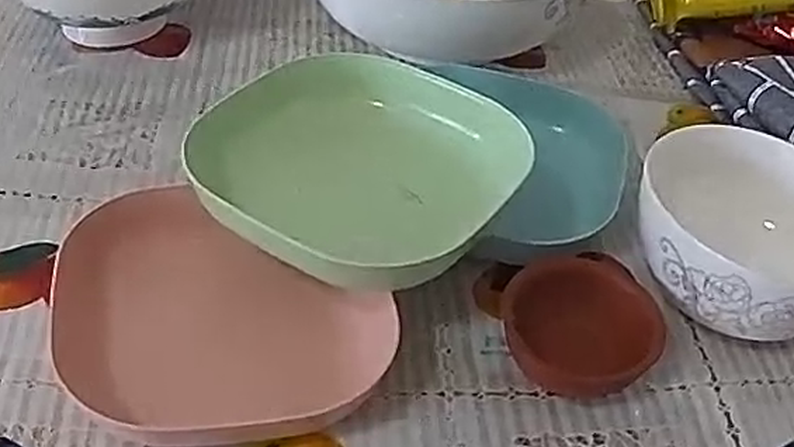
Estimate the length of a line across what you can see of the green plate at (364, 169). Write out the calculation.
Real size ≈ 13.9 cm
Edges: (220, 100), (484, 227)
Size in pixels = √((484 − 220)² + (227 − 100)²) = 293 px
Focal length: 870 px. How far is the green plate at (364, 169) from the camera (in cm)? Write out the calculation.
Depth = focal length × real size ÷ size in pixels = 870 × 13.9 ÷ 293 = 41.3 cm
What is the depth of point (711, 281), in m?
0.354
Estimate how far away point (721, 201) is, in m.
0.428
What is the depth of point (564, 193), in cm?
46.1
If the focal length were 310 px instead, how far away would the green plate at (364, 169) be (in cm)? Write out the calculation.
Depth = focal length × real size ÷ size in pixels = 310 × 13.9 ÷ 293 = 14.7 cm
